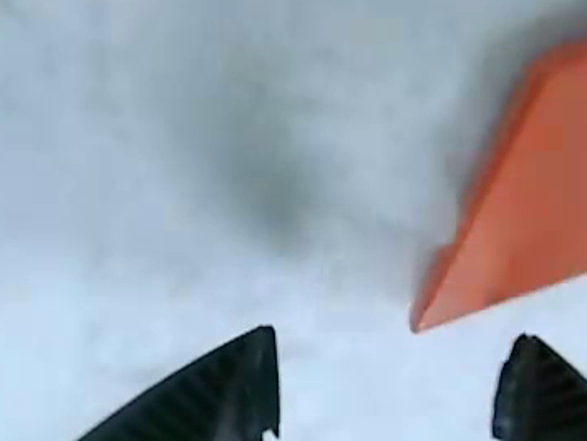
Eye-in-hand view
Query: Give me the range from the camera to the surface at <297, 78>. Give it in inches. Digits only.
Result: 4.7
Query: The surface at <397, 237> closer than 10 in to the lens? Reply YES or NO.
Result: YES
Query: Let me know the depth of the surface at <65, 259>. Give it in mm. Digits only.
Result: 138
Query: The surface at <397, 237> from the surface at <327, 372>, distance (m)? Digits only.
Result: 0.032
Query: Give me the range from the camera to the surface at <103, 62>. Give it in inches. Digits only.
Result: 4.8
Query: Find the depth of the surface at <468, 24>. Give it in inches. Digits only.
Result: 4.5
